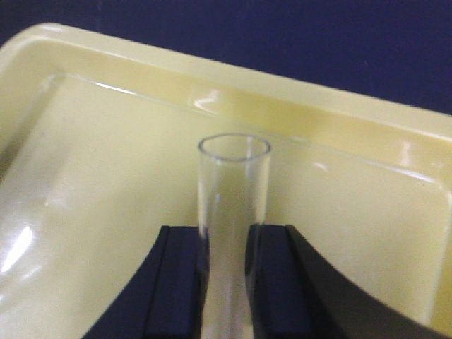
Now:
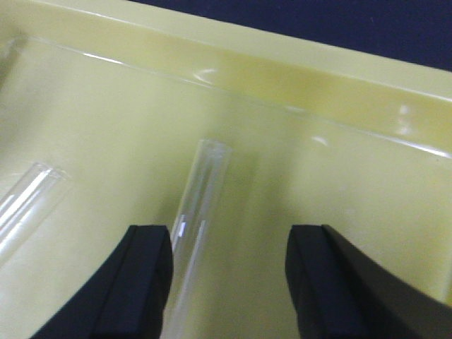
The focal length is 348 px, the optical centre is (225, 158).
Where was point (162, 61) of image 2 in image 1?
[182, 96]
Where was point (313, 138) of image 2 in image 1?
[314, 163]
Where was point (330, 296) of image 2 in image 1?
on the gripper
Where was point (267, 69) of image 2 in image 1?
[272, 105]
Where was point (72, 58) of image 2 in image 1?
[103, 93]
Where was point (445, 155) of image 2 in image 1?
[430, 180]
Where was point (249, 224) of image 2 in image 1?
hidden
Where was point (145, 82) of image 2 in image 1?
[166, 113]
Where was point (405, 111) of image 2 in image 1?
[390, 142]
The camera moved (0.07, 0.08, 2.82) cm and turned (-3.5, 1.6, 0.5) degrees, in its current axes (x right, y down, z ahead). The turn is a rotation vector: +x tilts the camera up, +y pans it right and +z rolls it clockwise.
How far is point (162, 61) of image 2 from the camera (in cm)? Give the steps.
Same point in image 1: (182, 96)
Lens distortion: small
Without the rotation = (182, 96) rotated by (3.5, -1.6, -0.5) degrees = (171, 74)
Disparity in y = 74 - 61 = 13 px
Pixels from centre = 74 - 158 = -84 px
Depth = (focal length * move down - pixels from centre * move ahead) / disparity = (348 * 0.08 - (-84) * 2.82) / 13 = (27.84 - (-236.88)) / 13 = 264.72 / 13 = 20.4 cm
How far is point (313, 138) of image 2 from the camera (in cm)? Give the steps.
Same point in image 1: (314, 163)
Lens distortion: small
Without the rotation = (314, 163) rotated by (3.5, -1.6, -0.5) degrees = (304, 141)
Disparity in x = 304 - 313 = -9 px, too small to triangulate
Depth by eye: about 18.6 cm
